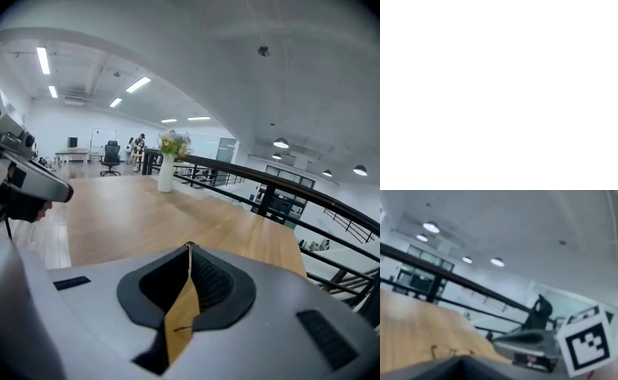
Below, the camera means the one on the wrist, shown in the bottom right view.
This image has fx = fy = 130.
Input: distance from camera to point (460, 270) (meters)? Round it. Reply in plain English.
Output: Maybe 7.0 metres.
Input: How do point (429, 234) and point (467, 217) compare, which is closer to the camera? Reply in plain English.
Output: Point (467, 217), by the look of it.
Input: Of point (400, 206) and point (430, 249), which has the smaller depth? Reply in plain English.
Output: The nearer one is point (400, 206).
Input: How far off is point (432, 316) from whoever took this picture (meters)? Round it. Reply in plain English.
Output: I'd estimate 0.6 metres.
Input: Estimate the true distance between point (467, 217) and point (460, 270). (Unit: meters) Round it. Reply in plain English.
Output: It comes to 3.4 metres.
